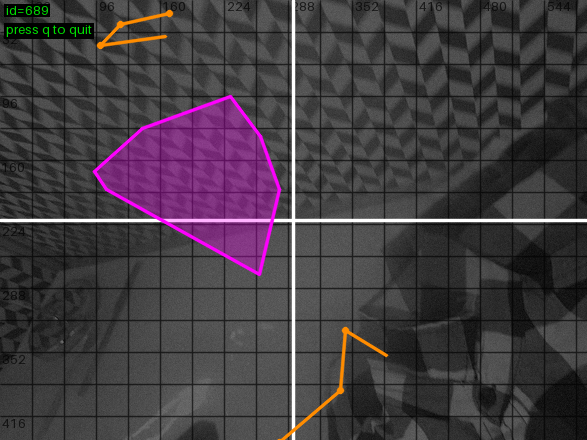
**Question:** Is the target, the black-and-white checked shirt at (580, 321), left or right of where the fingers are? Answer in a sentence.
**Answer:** With the gripper as reference, the black-and-white checked shirt at (580, 321) sits to the right.

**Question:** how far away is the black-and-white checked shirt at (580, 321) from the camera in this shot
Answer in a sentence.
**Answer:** From the viewpoint of this photo, the black-and-white checked shirt at (580, 321) is 222 millimetres away.

